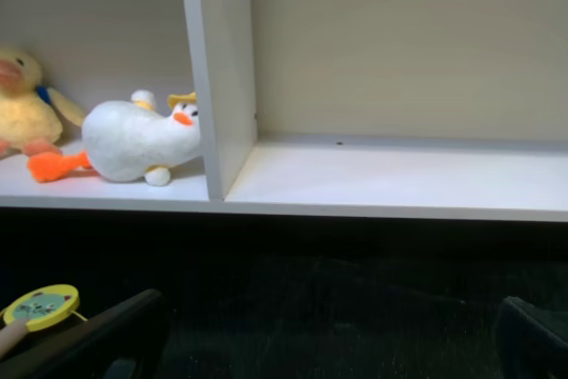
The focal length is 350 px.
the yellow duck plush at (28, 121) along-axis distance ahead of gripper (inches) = 11.5
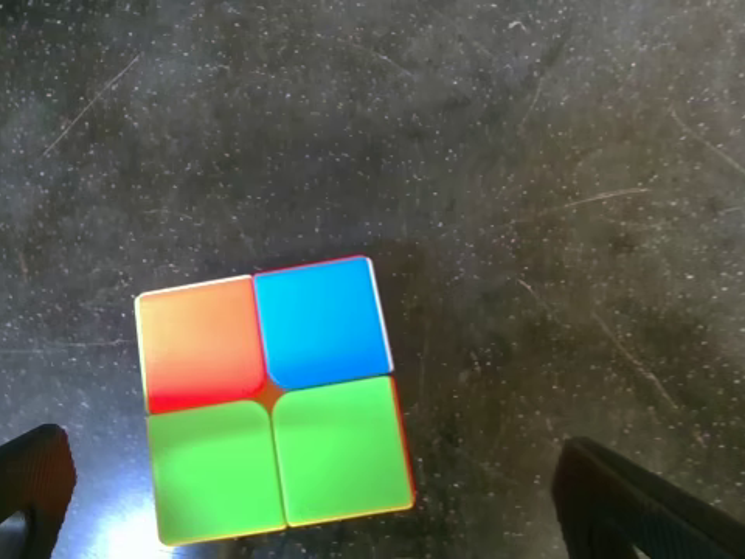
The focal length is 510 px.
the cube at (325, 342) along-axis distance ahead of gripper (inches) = 0.4
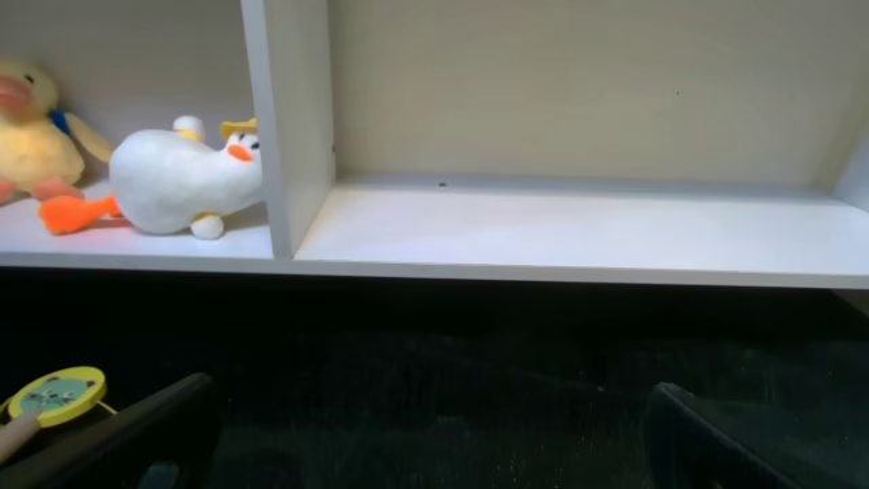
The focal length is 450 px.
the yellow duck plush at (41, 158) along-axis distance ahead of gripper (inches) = 11.4
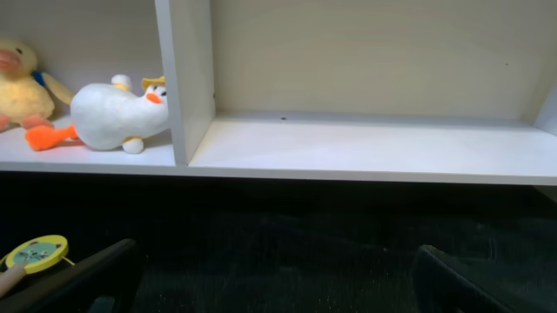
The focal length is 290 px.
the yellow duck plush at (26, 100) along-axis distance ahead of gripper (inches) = 11.5
